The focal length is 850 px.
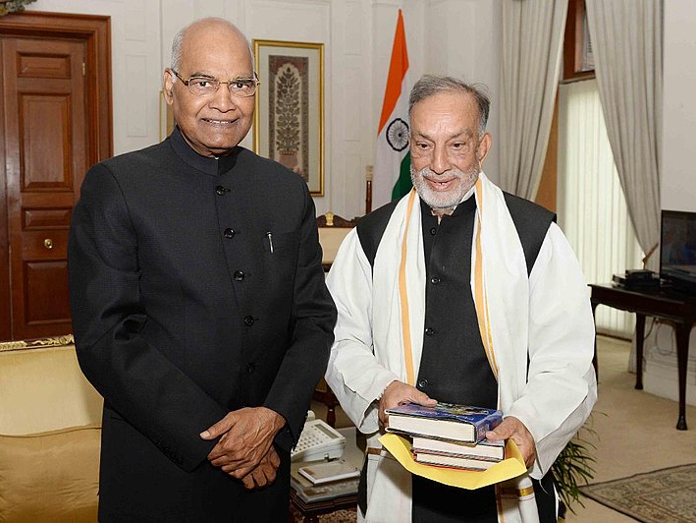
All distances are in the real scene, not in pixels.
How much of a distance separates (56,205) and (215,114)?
5.40 m

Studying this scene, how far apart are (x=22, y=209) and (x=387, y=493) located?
548 centimetres

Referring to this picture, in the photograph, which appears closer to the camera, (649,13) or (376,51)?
(649,13)

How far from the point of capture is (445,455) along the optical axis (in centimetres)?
171

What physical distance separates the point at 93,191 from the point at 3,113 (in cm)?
536

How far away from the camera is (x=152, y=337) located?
1.80 metres

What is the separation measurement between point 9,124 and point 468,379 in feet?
18.6

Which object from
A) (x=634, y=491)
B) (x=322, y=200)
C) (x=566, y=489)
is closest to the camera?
(x=566, y=489)

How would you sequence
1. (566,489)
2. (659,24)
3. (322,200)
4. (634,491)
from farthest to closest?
(322,200) → (659,24) → (634,491) → (566,489)

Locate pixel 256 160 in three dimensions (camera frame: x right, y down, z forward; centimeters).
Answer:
(-22, -24, 204)

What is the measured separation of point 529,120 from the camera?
23.1 ft

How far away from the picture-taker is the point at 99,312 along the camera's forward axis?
1716 millimetres

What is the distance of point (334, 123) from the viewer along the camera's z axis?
7663mm

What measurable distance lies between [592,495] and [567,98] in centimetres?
483

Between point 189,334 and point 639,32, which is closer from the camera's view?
point 189,334

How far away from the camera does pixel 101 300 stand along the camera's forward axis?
5.64 feet

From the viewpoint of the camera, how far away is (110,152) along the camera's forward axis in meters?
6.89

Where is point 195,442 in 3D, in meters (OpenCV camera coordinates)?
(-0.31, 0.37, 1.74)

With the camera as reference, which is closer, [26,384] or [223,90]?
[223,90]

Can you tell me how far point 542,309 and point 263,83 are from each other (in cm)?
576

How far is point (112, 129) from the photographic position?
6877 mm

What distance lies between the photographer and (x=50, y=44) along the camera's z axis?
22.0 feet

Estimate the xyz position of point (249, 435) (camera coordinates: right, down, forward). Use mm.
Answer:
(-206, 366, 1780)
